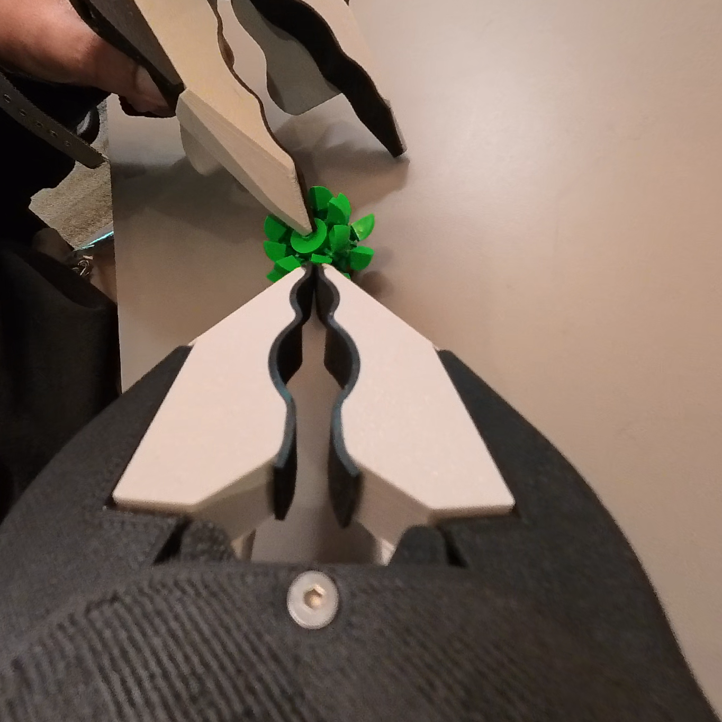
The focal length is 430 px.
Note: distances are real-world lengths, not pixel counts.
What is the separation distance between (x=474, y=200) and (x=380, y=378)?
0.399ft

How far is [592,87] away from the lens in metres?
0.173

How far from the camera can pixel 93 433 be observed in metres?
0.072

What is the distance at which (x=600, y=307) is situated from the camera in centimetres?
15.3

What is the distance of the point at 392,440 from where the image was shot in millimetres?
77

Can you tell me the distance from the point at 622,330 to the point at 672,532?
5.8 cm

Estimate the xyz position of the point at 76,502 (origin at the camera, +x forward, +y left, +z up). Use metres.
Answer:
(0.063, 0.043, -0.021)

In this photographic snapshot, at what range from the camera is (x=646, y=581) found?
2.53 inches

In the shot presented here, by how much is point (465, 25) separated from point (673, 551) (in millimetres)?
233

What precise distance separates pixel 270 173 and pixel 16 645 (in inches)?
5.46

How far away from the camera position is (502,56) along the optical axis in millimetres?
190

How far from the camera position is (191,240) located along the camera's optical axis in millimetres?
230

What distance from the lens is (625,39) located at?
173 mm

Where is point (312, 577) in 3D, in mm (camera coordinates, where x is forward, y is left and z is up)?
(56, 7, -26)

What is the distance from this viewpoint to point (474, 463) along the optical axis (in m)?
0.075

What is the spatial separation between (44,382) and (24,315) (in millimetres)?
44

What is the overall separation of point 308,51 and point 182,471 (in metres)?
0.186

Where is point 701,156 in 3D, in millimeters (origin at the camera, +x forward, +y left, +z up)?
(153, -117, 72)
